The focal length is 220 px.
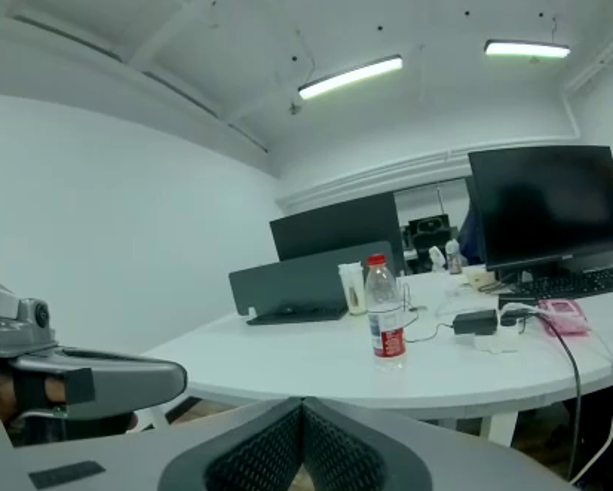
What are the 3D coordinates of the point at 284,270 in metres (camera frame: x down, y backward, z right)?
(0.112, -1.013, -0.101)

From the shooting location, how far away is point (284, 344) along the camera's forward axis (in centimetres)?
65.2

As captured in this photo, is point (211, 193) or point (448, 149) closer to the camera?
point (211, 193)

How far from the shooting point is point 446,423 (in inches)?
27.82

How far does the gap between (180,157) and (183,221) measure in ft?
2.266

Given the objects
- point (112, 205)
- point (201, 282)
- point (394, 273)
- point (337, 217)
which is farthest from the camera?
point (201, 282)

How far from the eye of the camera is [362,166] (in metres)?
3.451

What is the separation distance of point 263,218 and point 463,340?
3012 mm

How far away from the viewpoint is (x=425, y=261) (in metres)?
2.819

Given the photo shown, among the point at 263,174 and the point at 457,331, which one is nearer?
the point at 457,331

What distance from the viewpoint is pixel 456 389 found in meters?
0.274

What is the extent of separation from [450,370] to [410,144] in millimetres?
3585

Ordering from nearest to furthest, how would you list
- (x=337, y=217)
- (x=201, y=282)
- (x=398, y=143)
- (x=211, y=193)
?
(x=337, y=217) < (x=201, y=282) < (x=211, y=193) < (x=398, y=143)

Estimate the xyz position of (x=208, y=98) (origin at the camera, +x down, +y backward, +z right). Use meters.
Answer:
(-1.990, -2.706, -1.277)

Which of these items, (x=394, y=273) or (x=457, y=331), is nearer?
(x=457, y=331)

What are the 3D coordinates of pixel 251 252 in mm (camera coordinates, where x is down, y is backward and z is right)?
(83, -2761, -677)

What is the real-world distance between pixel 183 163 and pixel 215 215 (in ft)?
2.056

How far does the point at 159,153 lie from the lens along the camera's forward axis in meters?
1.853

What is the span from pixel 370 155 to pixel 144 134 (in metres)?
2.947

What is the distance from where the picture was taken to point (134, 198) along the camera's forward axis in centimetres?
153.7

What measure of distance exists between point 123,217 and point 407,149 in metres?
3.556

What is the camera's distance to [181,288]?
5.704ft

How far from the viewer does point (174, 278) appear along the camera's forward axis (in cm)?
170.0
